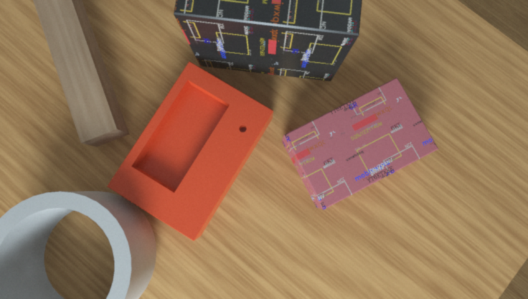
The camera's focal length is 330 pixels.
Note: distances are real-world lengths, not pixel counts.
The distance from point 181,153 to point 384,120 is 14.9 cm.
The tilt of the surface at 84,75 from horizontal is 0°.
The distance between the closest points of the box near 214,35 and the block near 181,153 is 0.7 cm.
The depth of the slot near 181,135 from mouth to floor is 1.1 cm.
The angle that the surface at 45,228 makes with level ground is 90°.
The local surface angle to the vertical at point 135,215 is 0°.
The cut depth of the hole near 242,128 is 0.7 cm.
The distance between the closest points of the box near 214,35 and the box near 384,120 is 2.6 cm.
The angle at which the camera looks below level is 83°.
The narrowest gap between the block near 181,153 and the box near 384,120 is 1.6 cm.
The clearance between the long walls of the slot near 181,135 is 3.6 cm.
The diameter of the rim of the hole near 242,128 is 0.5 cm.
